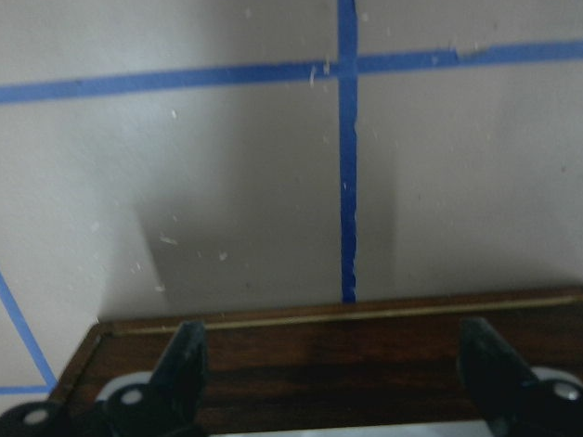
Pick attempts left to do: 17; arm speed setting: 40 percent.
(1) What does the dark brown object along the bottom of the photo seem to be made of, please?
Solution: Wood, by the look of it
(2) Hey, which is nearer the camera, pixel (203, 298) or pixel (412, 147)?
Solution: pixel (412, 147)
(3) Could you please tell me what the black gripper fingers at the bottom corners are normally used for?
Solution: They are used for grasping and holding objects.
(4) Based on this photo, what's the distance between pixel (203, 298) and the spot @ (348, 364)? In m, please. A rough figure will do.
Solution: 0.11 m
(5) Find the distance between the spot @ (348, 364) and the camera. In m, please. A rough figure will do.
Solution: 0.26 m
(6) Distance from camera: which is greater, pixel (433, 33) or pixel (514, 302)?
Solution: pixel (514, 302)
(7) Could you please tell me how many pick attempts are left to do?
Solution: 17 pick attempts
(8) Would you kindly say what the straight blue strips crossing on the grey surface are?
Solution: Strips of blue tape
